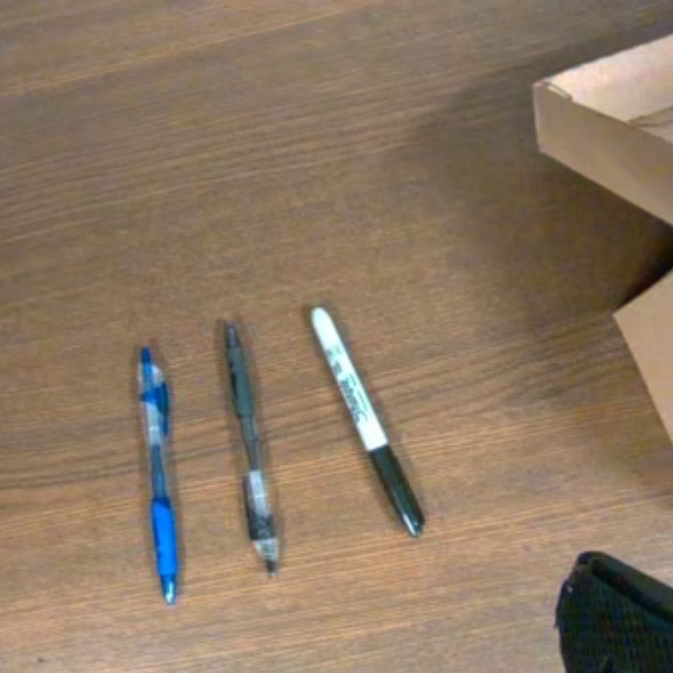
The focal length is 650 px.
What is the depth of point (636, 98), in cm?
36.2
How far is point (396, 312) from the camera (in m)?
0.376
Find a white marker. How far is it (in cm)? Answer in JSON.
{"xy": [390, 472], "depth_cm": 34.8}
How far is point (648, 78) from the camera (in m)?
0.357
